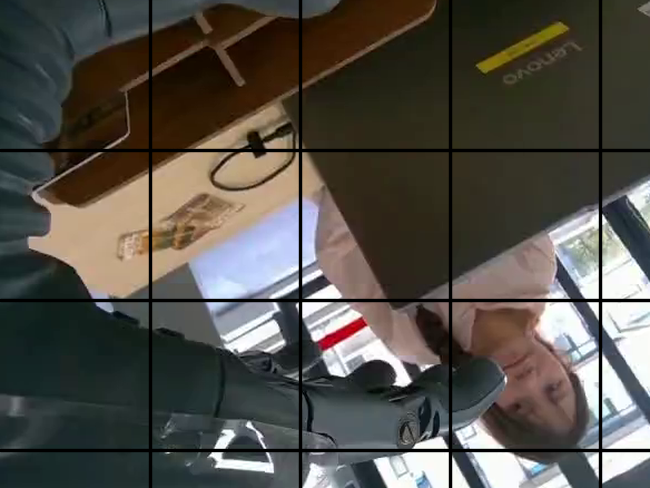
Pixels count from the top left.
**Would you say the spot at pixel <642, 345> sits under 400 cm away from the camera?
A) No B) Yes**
B) Yes

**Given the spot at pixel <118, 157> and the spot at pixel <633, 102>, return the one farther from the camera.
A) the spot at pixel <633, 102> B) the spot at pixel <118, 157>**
A) the spot at pixel <633, 102>

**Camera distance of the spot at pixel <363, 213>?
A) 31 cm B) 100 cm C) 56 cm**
A) 31 cm

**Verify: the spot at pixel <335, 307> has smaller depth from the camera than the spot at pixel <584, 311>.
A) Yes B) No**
B) No

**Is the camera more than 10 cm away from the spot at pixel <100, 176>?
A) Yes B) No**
A) Yes

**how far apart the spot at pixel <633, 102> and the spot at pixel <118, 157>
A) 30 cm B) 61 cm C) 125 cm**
A) 30 cm

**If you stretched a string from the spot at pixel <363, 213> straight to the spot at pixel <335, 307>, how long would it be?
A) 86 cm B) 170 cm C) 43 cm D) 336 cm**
D) 336 cm

